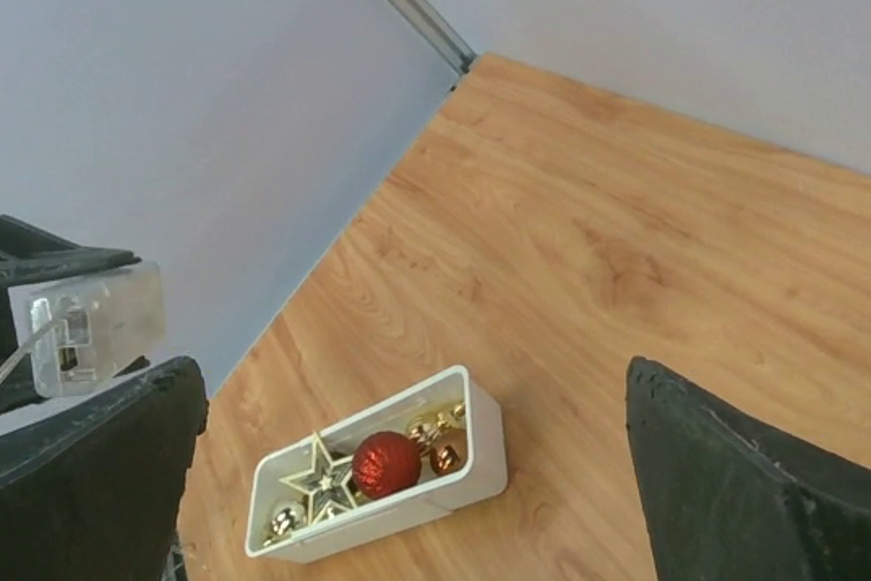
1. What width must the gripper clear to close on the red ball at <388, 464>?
0.056 m
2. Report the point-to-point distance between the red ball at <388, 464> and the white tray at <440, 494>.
0.047 m
